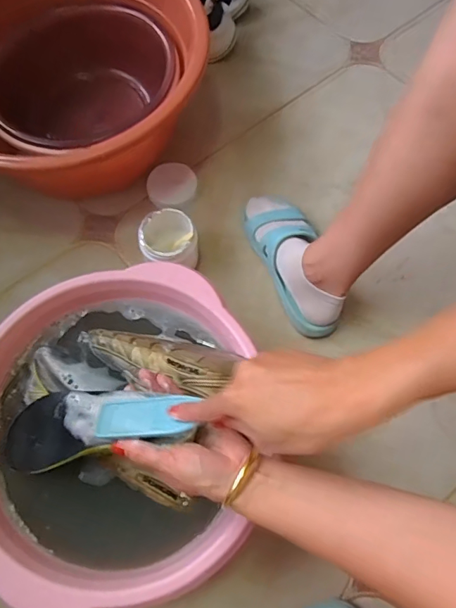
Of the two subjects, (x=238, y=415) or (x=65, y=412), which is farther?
(x=65, y=412)

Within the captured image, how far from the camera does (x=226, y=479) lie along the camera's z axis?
39.3 centimetres

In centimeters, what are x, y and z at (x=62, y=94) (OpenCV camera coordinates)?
(-31.7, -39.9, 85.2)

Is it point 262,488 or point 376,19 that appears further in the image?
point 376,19

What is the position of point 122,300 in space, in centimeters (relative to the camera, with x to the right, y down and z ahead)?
(-13.9, -0.5, 59.9)

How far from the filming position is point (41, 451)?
0.494 metres

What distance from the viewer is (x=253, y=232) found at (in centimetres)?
71.7

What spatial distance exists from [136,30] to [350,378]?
744mm

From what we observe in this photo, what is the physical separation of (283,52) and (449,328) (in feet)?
2.546

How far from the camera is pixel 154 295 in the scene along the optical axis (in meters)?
0.586

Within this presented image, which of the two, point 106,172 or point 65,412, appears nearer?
point 65,412

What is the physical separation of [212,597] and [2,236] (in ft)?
2.059

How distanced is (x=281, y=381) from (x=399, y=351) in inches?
3.25

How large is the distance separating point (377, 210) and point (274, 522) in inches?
12.65

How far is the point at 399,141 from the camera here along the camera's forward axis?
43.2 cm

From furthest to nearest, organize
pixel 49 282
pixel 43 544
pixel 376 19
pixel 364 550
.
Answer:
pixel 376 19 > pixel 49 282 > pixel 43 544 > pixel 364 550

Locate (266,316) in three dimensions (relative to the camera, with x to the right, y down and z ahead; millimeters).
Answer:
(56, 18, 712)

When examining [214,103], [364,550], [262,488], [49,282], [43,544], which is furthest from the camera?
[214,103]

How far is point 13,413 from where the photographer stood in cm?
54.2

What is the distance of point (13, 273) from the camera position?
0.753 metres

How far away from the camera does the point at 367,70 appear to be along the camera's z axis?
0.889 meters

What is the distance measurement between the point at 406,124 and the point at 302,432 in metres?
0.281

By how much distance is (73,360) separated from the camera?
0.579m
